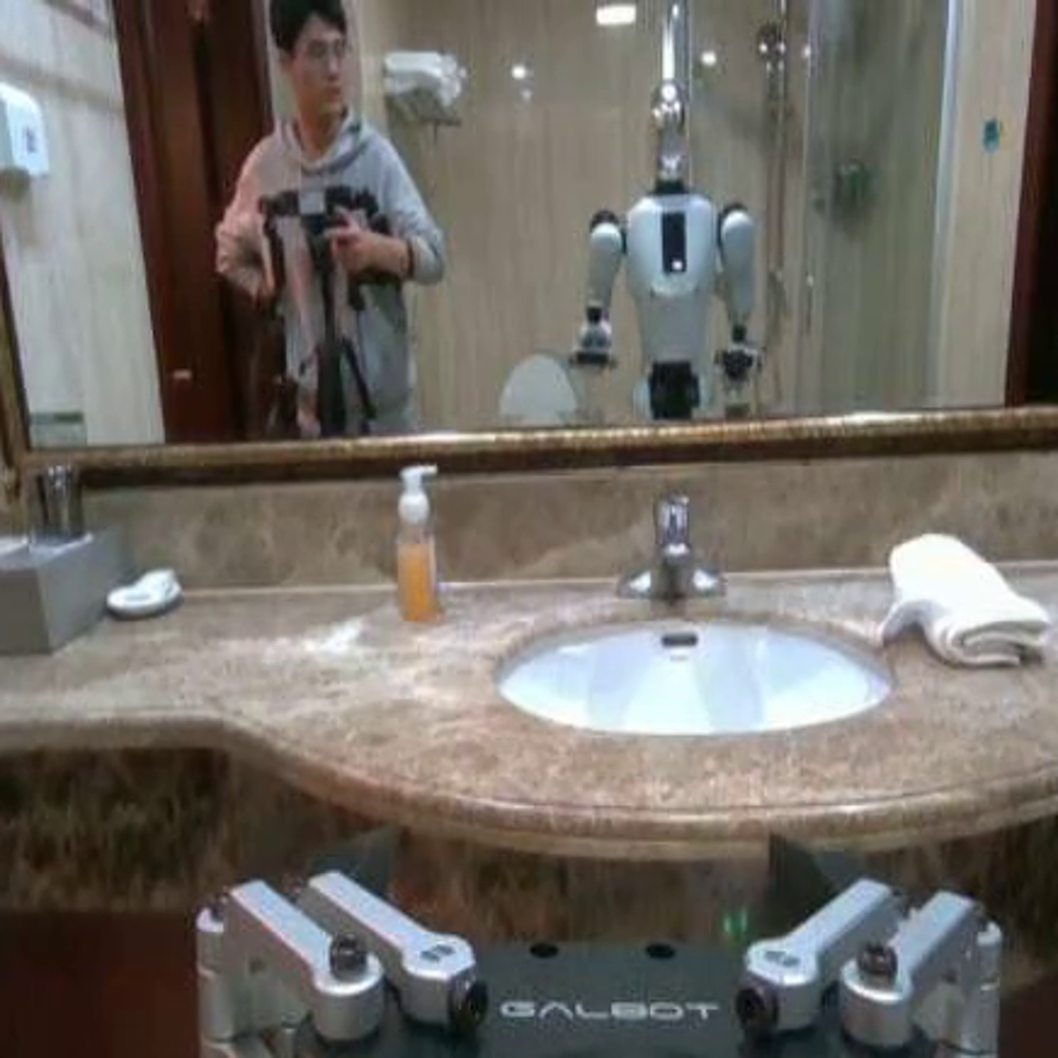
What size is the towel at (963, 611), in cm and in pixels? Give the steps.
True size ≈ 12.9 cm
Endpoints: (948, 662), (981, 555)
Size in pixels = √((981 - 948)² + (662 - 555)²) = 112 px
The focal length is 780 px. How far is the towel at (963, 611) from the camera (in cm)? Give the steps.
Depth = focal length × true size / size in pixels = 780 × 12.9 / 112 = 89.8 cm
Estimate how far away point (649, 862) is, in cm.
66.6
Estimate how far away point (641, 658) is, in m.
1.050
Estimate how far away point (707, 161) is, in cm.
296.2
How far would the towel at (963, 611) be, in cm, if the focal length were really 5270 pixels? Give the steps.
Depth = focal length × true size / size in pixels = 5270 × 12.9 / 112 = 607.0 cm
